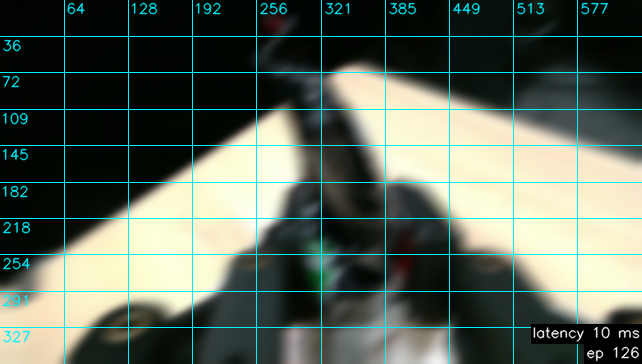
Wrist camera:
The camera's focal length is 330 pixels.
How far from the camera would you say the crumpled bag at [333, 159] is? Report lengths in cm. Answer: 7.4
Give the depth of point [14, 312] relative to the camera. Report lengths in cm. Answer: 33.9
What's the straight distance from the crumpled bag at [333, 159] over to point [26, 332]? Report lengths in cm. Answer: 40.9
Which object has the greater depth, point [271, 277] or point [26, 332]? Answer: point [26, 332]
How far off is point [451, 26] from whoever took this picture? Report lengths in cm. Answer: 115.3
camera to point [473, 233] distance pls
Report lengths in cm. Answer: 30.1
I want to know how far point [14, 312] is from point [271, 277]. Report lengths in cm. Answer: 42.7
